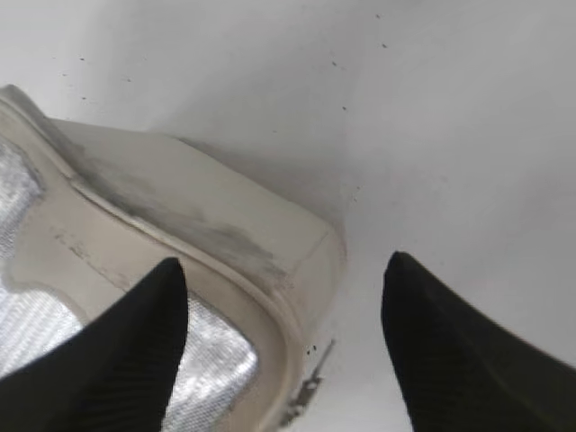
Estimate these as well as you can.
camera depth of the metal slider located at (306, 391) (m):
0.289
dist the metal slider located at (306, 391) to the spot at (473, 280) (m):
0.128
estimated 3D distance, the spot at (403, 48) to the spot at (344, 352) (m):
0.189
straight-line distance the spot at (271, 42) to the spot at (38, 26) (m):
0.177
the spot at (473, 280) camera distance (m):
0.258
